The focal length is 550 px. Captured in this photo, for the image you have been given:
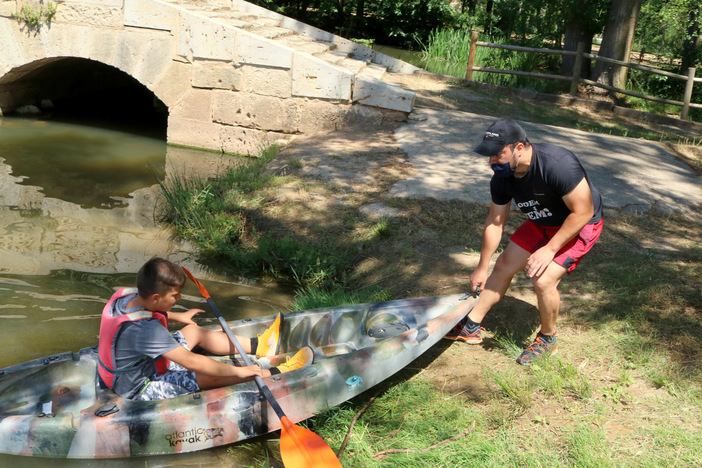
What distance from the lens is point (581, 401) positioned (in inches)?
129

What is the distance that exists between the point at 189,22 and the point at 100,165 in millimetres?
2557

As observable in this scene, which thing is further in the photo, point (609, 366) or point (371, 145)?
point (371, 145)

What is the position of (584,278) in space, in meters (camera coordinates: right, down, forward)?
(1.96, 0.37, 4.65)

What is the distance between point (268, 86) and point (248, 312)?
481 cm

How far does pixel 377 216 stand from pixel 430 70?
8.03 meters

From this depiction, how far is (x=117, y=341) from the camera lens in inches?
120

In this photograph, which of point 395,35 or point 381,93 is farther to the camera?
point 395,35

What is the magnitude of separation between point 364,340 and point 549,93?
30.6 ft

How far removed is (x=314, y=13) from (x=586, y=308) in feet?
59.1

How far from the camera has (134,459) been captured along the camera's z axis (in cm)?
316

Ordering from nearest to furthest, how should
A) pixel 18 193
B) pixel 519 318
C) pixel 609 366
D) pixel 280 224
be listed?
pixel 609 366 → pixel 519 318 → pixel 280 224 → pixel 18 193

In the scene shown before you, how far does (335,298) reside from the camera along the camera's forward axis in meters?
4.55

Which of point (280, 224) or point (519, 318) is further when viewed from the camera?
point (280, 224)

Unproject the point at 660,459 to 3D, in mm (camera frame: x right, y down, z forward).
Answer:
(1570, 1144, 2812)

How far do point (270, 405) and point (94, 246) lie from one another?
352 centimetres

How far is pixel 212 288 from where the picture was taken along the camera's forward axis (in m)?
5.20

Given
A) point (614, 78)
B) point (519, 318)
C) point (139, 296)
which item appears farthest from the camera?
point (614, 78)

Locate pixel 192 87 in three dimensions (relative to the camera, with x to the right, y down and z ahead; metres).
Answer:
(-2.53, -2.33, 8.84)

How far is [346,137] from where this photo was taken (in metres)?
8.16

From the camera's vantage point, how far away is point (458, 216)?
19.2 ft

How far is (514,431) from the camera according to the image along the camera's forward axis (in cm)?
309

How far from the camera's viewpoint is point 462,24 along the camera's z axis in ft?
65.1
